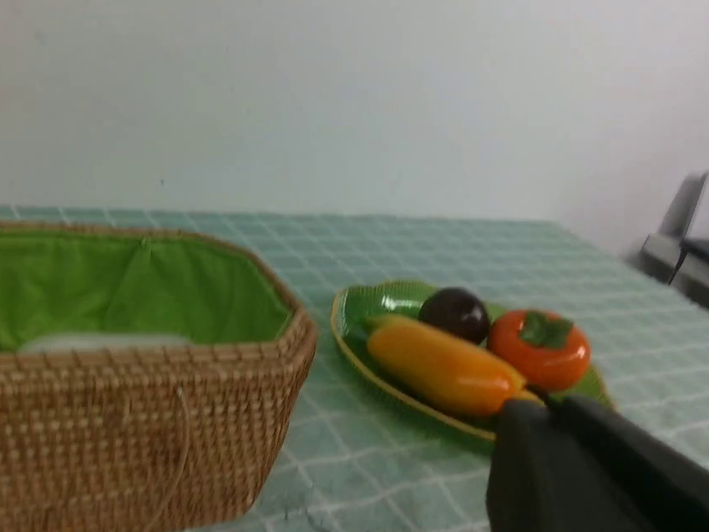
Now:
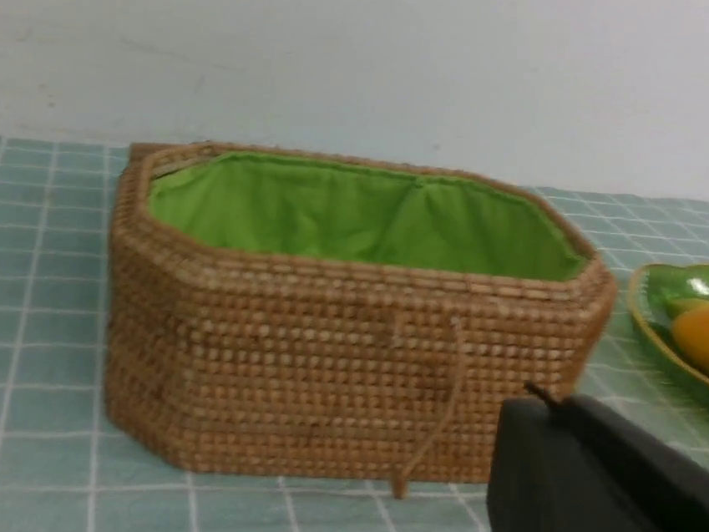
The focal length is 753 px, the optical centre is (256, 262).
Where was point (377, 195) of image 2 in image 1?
[103, 257]
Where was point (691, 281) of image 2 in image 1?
[381, 299]
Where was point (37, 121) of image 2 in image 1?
out of view
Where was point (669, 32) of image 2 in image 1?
[351, 73]
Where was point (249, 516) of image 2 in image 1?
out of view
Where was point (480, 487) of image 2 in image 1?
[214, 527]
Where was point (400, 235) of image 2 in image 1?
[127, 292]
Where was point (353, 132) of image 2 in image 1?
[77, 170]
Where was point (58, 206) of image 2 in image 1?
out of view
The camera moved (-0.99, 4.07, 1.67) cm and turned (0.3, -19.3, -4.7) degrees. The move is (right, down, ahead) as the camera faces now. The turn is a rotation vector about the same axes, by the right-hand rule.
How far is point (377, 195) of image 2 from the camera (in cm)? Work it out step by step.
Match in image 1: (103, 257)
Lens distortion: small
Without the rotation = (103, 257) rotated by (-0.3, 19.3, 4.7) degrees = (360, 259)
Parallax in y = 259 - 195 = 64 px
Pixels from centre = 259 - 262 = -3 px
Depth = (focal length · move down - pixels from centre · move ahead) / parallax = (753 · 4.07 - (-3) · 1.67) / 64 = (3064.71 - (-5.01)) / 64 = 3069.72 / 64 = 48.0 cm
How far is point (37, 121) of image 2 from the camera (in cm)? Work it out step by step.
Match in image 1: out of view, so can't triangulate
Depth by eye ≈ 75.6 cm
